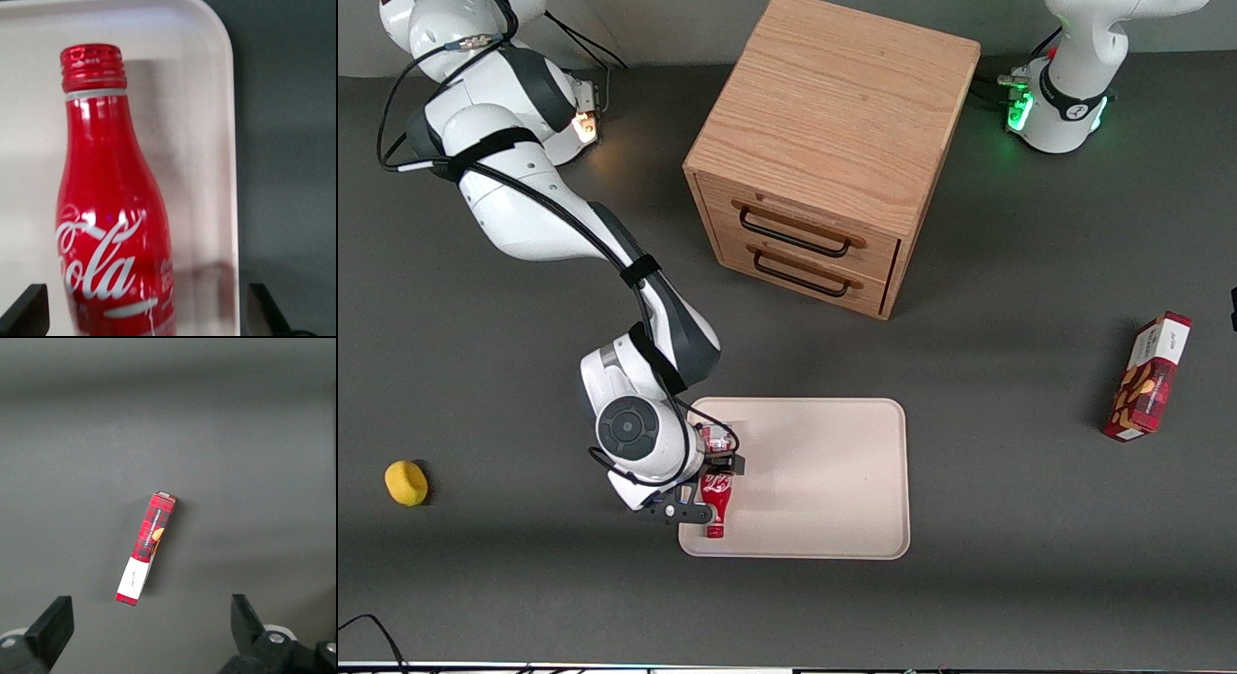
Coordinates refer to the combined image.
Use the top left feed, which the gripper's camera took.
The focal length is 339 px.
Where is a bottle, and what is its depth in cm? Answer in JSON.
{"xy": [111, 253], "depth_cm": 13.7}
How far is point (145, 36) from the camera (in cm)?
17.6
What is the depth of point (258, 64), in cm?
17.8
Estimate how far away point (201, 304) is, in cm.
19.5
